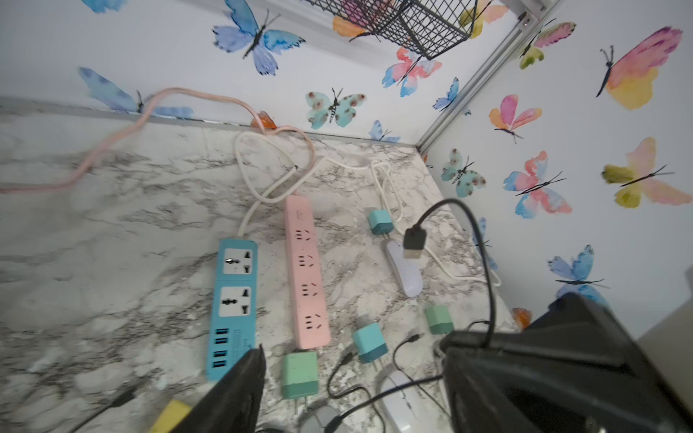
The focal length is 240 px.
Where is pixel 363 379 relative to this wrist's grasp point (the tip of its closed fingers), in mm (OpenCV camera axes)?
(20, 169, 263)

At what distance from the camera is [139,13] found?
0.310 metres

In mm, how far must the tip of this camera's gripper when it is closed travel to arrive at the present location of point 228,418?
44

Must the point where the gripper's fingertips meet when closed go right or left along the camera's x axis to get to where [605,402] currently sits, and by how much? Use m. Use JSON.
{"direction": "right", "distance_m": 0.111}

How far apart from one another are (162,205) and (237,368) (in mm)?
353

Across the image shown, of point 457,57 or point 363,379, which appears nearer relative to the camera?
point 363,379

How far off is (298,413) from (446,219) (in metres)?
0.546

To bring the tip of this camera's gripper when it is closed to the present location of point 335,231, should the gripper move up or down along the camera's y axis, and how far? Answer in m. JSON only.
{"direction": "up", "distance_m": 0.030}

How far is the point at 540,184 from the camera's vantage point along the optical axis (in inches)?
23.33

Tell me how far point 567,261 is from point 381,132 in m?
0.546

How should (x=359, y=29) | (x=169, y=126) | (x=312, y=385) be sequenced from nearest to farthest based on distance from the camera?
(x=312, y=385)
(x=169, y=126)
(x=359, y=29)

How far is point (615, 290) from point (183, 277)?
2.607ft

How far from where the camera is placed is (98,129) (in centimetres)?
34.8

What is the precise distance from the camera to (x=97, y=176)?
1.050 feet

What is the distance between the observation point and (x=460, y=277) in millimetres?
576

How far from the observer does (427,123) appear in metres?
0.762

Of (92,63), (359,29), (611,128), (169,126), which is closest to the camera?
(92,63)

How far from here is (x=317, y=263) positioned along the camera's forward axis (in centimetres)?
38.3

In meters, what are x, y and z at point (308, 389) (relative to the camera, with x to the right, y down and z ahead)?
(-0.051, 0.193, 0.296)

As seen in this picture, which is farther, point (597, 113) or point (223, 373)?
point (597, 113)

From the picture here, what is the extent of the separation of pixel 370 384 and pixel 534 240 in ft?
1.761

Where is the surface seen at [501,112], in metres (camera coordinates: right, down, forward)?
(0.404, -0.271, 0.647)

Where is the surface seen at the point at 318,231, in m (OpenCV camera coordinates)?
(-0.058, 0.019, 0.447)

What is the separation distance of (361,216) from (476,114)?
474mm

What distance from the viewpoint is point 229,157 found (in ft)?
1.409

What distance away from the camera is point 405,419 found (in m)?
0.337

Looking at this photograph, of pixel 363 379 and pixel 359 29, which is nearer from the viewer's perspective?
pixel 363 379
